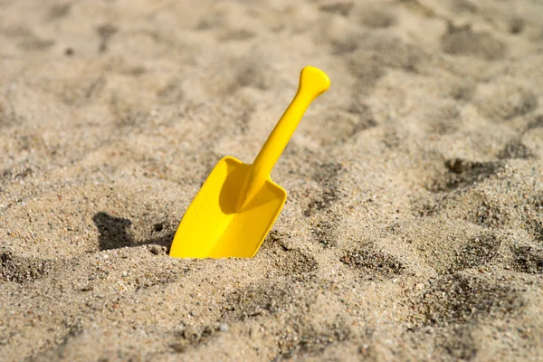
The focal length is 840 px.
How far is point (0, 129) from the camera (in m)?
0.828
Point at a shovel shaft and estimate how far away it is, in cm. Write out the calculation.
Position in the image: (283, 131)
Edges: (238, 209), (319, 70)
Apparent size = √((319 - 238)² + (209 - 70)²) = 161 px
True size ≈ 12.4 cm
Distance from the camera = focal length × true size / apparent size = 840 × 12.4 / 161 = 64.7 cm
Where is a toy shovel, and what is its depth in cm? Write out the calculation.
Position in the image: (244, 191)
Edges: (197, 256), (324, 73)
Apparent size = √((324 - 197)² + (256 - 73)²) = 223 px
True size ≈ 17.6 cm
Distance from the camera = focal length × true size / apparent size = 840 × 17.6 / 223 = 66.3 cm
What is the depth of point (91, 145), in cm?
80.8
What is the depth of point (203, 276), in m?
0.616
